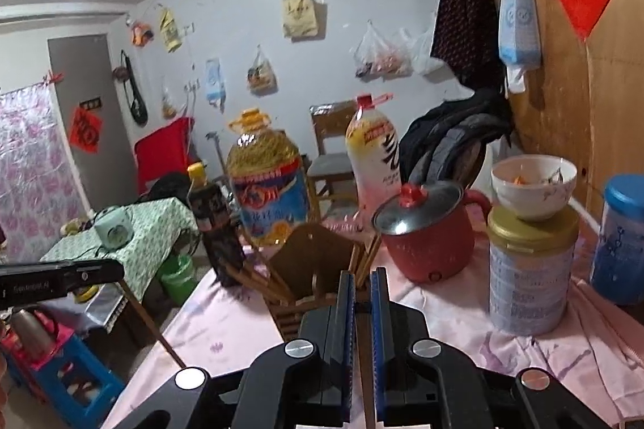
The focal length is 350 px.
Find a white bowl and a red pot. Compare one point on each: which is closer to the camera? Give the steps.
White bowl: at (541, 199), depth ≈ 37.4 cm
Red pot: at (424, 226), depth ≈ 53.2 cm
Depths: 37.4 < 53.2
Closer: white bowl
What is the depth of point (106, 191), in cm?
241.4
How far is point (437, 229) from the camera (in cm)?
53.7
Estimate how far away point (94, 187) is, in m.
2.27
